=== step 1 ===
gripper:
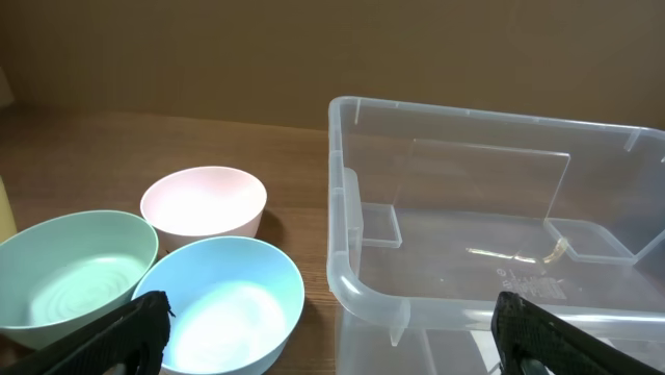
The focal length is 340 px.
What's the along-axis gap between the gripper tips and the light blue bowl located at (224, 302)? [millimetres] Ignoring sideways offset, the light blue bowl located at (224, 302) is ahead of the fingertips along the gripper's pointing direction by 143 millimeters.
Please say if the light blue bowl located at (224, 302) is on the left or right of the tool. In this image, the light blue bowl located at (224, 302) sits on the gripper's left.
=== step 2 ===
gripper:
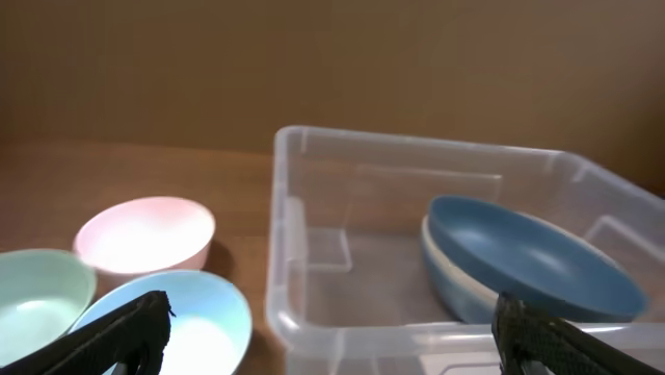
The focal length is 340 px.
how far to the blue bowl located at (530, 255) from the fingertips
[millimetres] Distance from the fingertips to the blue bowl located at (530, 255): 386 millimeters.
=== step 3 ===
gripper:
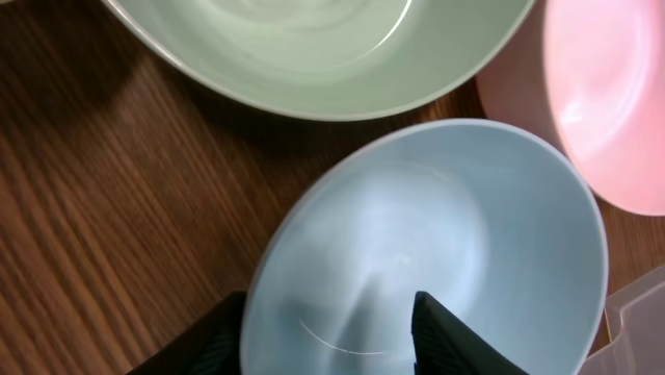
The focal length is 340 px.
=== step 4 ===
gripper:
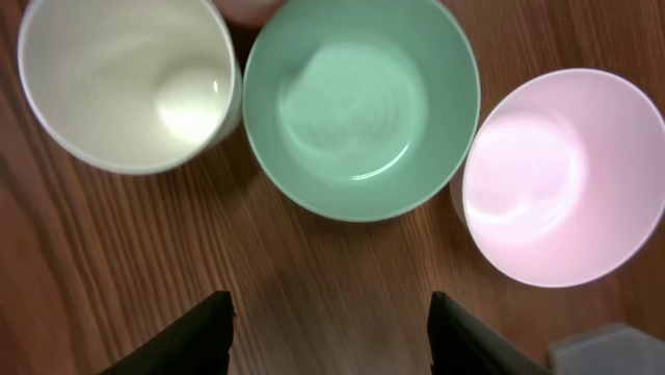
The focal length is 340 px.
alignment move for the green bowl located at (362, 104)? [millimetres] The lateral and vertical move bringing the gripper in line with the green bowl located at (362, 104) is 19 millimeters to the right and 26 millimeters up.
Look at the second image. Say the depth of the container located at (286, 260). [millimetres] The image puts the container located at (286, 260) at a depth of 186 millimeters.
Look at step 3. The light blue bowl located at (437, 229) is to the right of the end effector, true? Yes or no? Yes.
